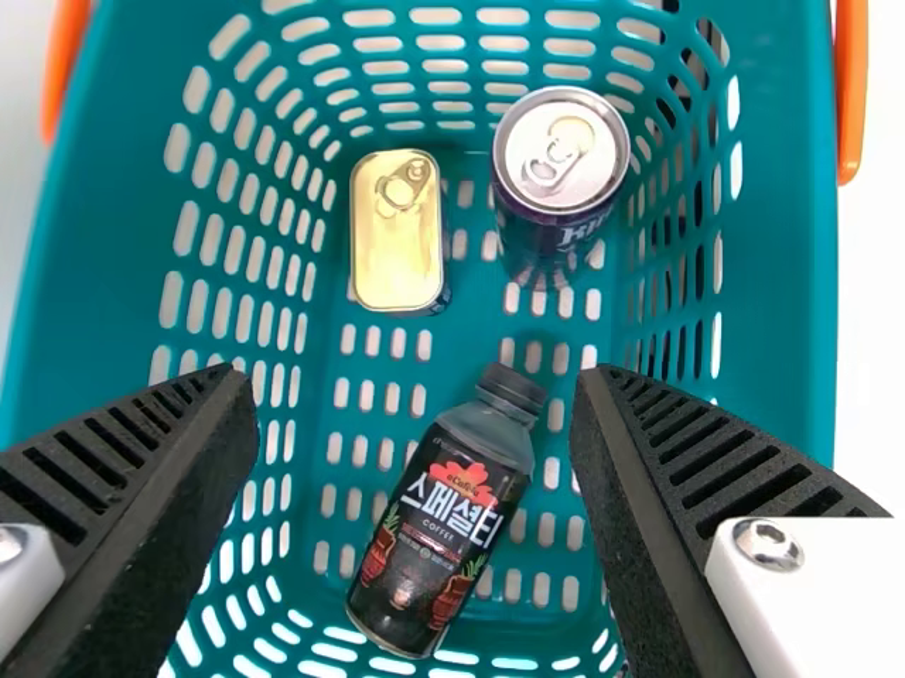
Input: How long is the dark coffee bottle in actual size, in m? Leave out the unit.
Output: 0.164
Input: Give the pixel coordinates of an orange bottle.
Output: No orange bottle visible.
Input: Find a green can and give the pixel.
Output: No green can visible.
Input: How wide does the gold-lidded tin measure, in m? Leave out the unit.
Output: 0.056
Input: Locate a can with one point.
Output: x=562, y=156
